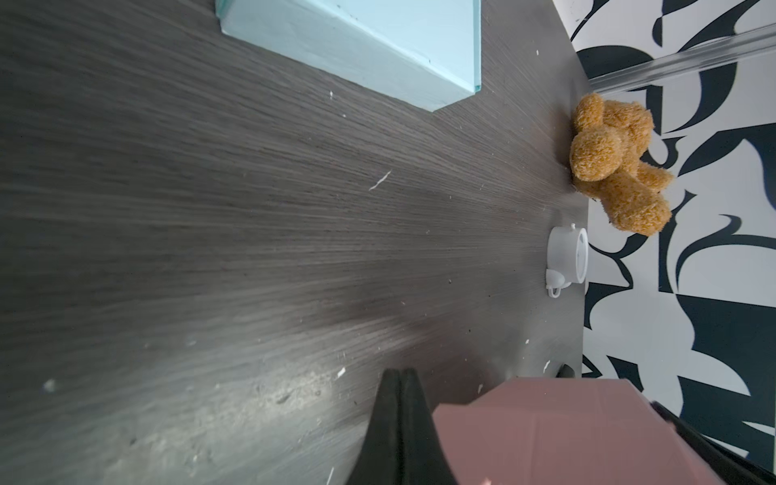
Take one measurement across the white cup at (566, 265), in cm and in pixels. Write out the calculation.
Physical span ~ 9.1 cm
Opposite edges: (565, 287), (569, 227)
Apparent span = sqrt((569 - 565)**2 + (287 - 227)**2) = 60 px
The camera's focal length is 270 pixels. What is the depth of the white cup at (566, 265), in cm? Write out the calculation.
Distance = focal length * physical span / apparent span = 270 * 9.1 / 60 = 41.0 cm
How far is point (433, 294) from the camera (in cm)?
22.9
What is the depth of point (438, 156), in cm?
22.9
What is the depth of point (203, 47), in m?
0.113
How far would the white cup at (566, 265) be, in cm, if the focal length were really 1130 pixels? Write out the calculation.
Distance = focal length * physical span / apparent span = 1130 * 9.1 / 60 = 171.4 cm
